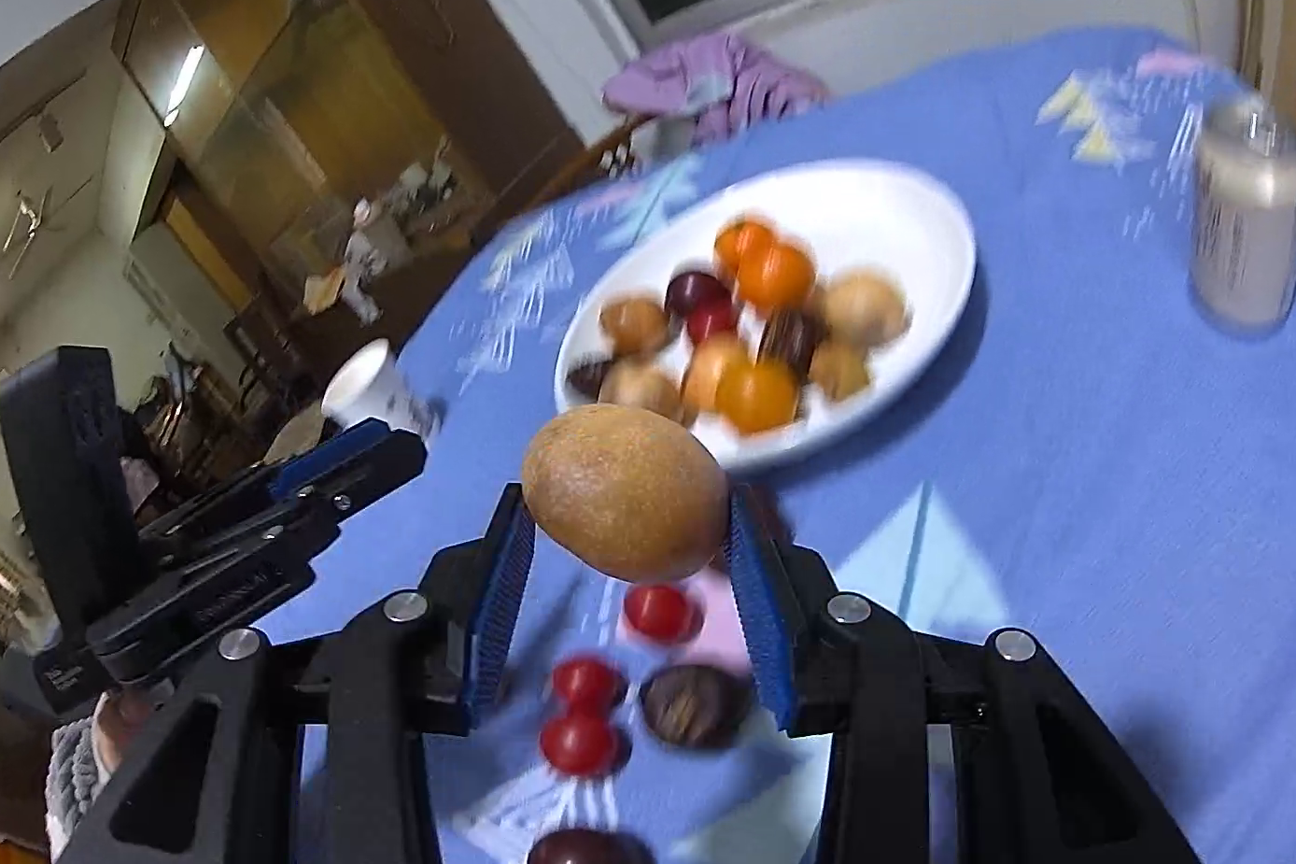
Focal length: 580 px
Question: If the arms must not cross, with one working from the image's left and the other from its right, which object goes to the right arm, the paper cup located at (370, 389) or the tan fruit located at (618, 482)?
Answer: the tan fruit

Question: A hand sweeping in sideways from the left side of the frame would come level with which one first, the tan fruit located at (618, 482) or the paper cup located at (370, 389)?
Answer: the paper cup

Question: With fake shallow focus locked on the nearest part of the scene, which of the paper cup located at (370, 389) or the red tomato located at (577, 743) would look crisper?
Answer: the red tomato

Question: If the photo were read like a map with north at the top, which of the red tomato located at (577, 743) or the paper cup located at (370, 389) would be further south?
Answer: the red tomato

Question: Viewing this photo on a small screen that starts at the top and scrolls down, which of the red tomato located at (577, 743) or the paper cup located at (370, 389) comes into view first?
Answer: the paper cup

